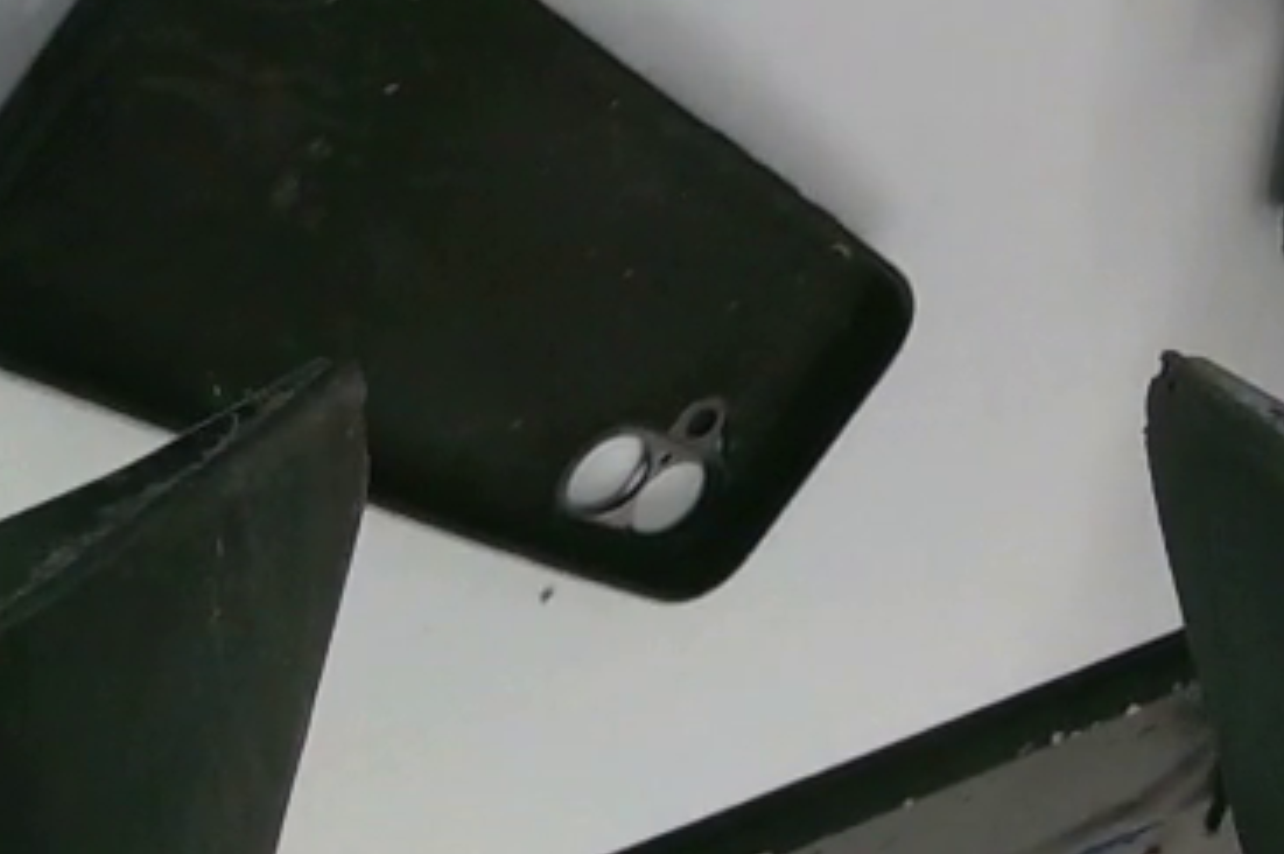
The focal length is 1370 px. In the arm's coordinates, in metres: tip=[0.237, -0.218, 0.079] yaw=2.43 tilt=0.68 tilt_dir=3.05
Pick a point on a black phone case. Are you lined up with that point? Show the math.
Black phone case: at (306, 138)
Spot straight below the gripper: (499, 161)
Error right in the image ≈ -0.027 m
Error up in the image ≈ 0.011 m
Image right, in the arm's axes = (cos(yaw), sin(yaw)) = (cos(2.43), sin(2.43)) = (-0.757, 0.653)
Image up, in the arm's axes = (-sin(yaw), cos(yaw)) = (-0.653, -0.757)
Move = error right × image right + error up × image up = -0.027 × (-0.757, 0.653) + 0.011 × (-0.653, -0.757) = (0.013, -0.026) m
Target = tip + move = (0.237, -0.218) + (0.013, -0.026) = (0.250, -0.244) m
Distance to move = √(0.013² + (-0.026)²) = 0.029 m
Lined up (within 0.02 m)? 0.029 ≥ 0.02, so no
